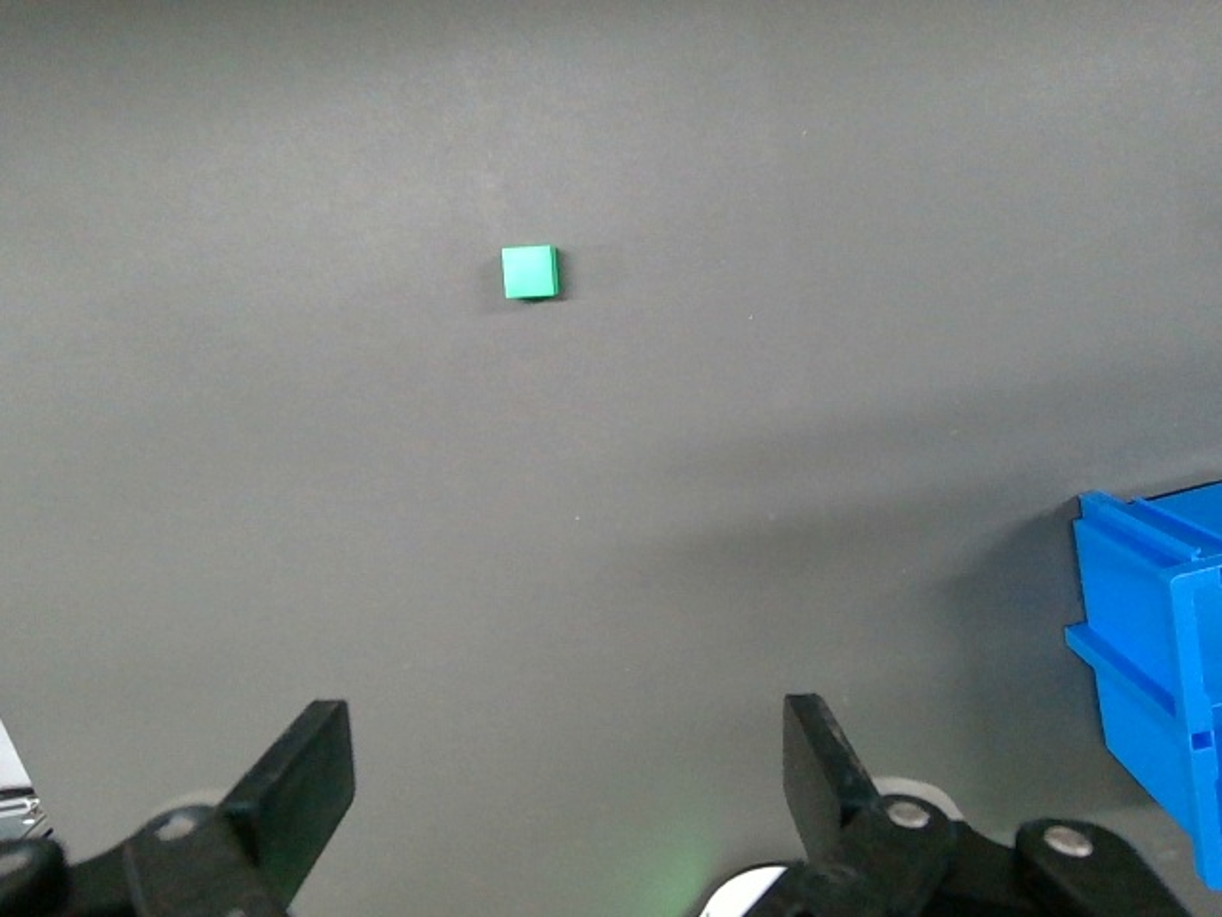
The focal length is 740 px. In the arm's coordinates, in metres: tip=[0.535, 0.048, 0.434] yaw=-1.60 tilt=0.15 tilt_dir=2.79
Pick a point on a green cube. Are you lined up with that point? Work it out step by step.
Green cube: pixel (531, 266)
Spot straight below the gripper: (629, 421)
Error right in the picture ~ -0.071 m
Error up in the picture ~ 0.120 m
Picture right, in the arm's axes = (cos(yaw), sin(yaw)) = (cos(-1.60), sin(-1.60)) = (-0.029, -1.000)
Picture up, in the arm's axes = (-sin(yaw), cos(yaw)) = (1.000, -0.029)
Move = error right * picture right + error up * picture up = -0.071 * (-0.029, -1.000) + 0.120 * (1.000, -0.029) = (0.122, 0.068) m
New position = tip + move = (0.535, 0.048) + (0.122, 0.068) = (0.657, 0.116) m
Distance to move = sqrt(0.122**2 + 0.068**2) = 0.140 m
Lined up (within 0.02 m)? 0.140 >= 0.02, so no
